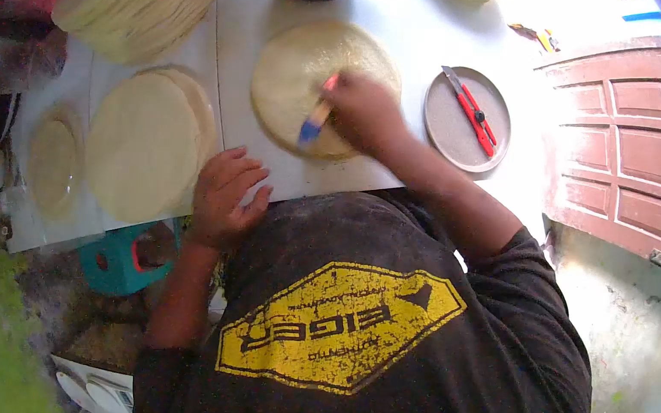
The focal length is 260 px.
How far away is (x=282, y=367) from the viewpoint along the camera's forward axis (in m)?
0.178

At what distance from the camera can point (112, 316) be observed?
1.023ft

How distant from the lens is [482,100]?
0.399 m

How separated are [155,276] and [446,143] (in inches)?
19.77

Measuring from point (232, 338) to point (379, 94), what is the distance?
0.312 metres

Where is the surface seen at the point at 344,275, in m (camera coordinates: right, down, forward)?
(0.014, 0.067, 0.249)

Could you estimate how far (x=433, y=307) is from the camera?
0.206 m

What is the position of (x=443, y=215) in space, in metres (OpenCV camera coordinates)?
(0.139, 0.008, 0.304)

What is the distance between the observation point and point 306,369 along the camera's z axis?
0.593ft

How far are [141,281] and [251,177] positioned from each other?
0.236 metres

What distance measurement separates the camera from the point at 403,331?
0.629 feet

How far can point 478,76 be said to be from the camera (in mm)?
395

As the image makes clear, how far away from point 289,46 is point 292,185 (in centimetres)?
23.8

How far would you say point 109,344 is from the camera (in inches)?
12.44

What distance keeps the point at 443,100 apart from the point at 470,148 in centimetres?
9.5

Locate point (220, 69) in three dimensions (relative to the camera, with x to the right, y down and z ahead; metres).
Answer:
(-0.176, -0.230, 0.363)

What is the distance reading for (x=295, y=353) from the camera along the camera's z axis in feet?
0.628
